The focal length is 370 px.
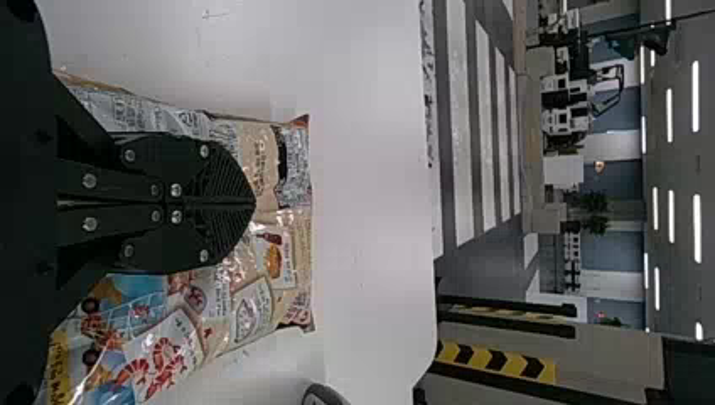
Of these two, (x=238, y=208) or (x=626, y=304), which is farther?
(x=626, y=304)

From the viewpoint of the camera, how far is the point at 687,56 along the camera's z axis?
7.059 meters

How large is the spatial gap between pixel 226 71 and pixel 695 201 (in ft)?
29.622

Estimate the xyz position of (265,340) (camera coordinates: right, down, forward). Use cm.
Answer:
(-7.7, 11.0, 28.9)

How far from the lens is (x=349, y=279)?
0.391 m

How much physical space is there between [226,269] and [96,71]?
12.6 cm

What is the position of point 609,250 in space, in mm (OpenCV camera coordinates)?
(8744, 1765, 12903)

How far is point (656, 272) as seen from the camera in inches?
406.49

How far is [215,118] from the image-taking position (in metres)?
0.208

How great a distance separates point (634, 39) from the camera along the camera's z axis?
5150mm

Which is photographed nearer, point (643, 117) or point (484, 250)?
point (484, 250)

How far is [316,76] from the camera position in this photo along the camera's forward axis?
1.147 ft

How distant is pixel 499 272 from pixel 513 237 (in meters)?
1.021

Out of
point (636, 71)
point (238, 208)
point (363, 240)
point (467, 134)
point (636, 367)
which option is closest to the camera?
point (238, 208)

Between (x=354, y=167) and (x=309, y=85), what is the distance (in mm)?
103

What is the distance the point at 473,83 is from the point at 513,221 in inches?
100.26

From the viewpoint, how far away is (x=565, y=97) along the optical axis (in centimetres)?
806.7

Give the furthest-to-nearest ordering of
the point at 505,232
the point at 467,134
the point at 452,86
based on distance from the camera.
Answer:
the point at 505,232, the point at 467,134, the point at 452,86

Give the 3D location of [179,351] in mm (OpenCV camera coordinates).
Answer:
(-87, 71, 172)

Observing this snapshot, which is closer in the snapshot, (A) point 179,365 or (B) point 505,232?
(A) point 179,365

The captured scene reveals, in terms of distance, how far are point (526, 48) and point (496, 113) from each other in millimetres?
2177

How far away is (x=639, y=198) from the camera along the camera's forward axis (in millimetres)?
12464

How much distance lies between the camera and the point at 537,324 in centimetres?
199.0
